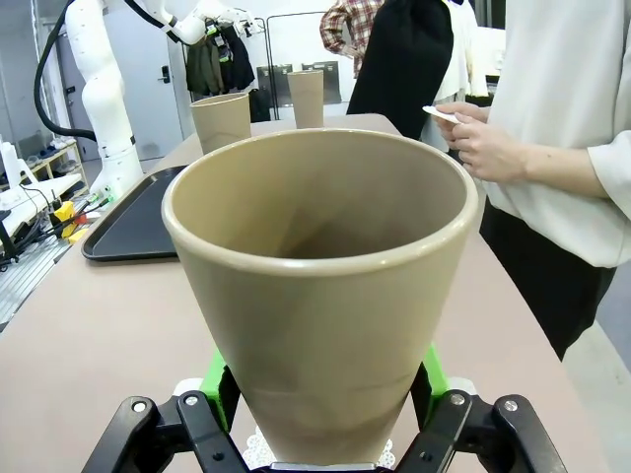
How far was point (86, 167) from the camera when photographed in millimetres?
3967

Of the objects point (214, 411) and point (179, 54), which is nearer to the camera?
point (214, 411)

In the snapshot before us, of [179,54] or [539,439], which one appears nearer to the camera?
[539,439]

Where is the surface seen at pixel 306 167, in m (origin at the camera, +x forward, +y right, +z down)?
(0.121, -0.004, -0.027)

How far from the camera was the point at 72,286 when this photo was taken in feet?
1.245

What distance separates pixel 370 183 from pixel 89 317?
35.4 cm

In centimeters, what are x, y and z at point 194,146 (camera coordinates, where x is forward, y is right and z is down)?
(88.6, -32.7, -26.1)

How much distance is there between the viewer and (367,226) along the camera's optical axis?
0.418ft

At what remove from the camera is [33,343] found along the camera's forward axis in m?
0.291

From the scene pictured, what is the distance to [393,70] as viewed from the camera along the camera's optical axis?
155.4cm

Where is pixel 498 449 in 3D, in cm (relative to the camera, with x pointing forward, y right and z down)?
(8.3, 5.3, 6.0)

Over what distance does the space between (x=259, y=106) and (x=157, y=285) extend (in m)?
3.782

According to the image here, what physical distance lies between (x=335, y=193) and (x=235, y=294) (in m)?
0.069

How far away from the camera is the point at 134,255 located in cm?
40.9

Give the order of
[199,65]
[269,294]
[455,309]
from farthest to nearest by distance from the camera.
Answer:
[199,65]
[455,309]
[269,294]

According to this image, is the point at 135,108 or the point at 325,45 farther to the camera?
the point at 135,108

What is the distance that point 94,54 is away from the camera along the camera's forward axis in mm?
703

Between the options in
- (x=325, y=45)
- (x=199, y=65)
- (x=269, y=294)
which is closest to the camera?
(x=269, y=294)

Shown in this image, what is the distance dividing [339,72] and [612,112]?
3991 mm

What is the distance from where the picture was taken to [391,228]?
0.122 m

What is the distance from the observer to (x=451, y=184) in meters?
0.091

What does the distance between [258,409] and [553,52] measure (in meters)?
0.547

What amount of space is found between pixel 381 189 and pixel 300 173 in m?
0.028
